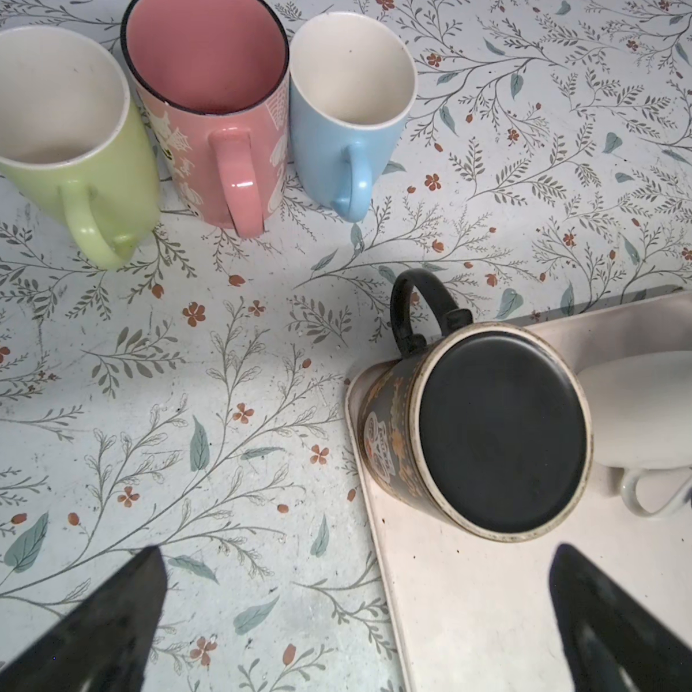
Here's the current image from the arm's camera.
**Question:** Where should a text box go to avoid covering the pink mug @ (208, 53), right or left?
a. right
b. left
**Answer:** a.

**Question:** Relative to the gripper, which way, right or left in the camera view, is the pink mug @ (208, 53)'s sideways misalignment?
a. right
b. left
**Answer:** b.

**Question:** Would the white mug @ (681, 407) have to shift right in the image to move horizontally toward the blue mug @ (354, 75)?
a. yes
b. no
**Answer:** b.

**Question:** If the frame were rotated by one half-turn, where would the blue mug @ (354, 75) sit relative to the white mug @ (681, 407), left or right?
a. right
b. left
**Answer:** a.

